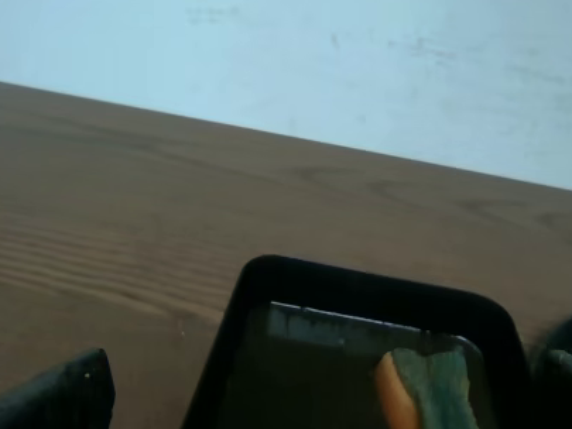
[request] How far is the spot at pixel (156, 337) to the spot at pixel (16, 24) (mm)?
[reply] I'd say 492mm.
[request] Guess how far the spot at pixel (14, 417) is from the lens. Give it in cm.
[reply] That's 7.1cm.
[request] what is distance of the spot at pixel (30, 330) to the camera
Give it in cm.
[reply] Maybe 30.2cm.
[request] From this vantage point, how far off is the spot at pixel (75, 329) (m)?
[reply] It's roughly 0.307m from the lens.
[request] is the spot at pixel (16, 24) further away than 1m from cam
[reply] nope
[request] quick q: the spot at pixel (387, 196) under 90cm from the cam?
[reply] yep
